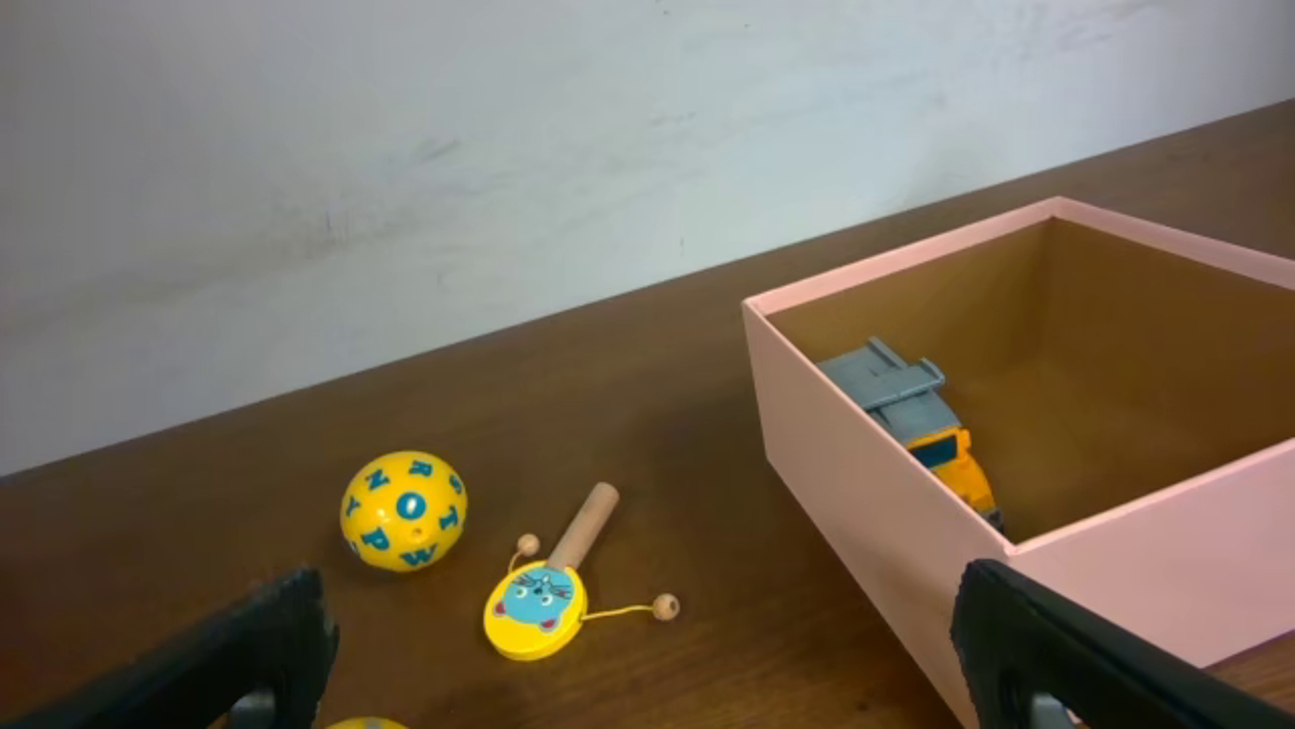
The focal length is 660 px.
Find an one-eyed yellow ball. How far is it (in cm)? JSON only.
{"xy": [407, 495], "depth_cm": 33.1}
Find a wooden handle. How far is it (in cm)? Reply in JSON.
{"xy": [587, 525], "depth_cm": 34.6}
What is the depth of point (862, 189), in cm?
63.4
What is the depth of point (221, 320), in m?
0.566
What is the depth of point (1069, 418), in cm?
34.7
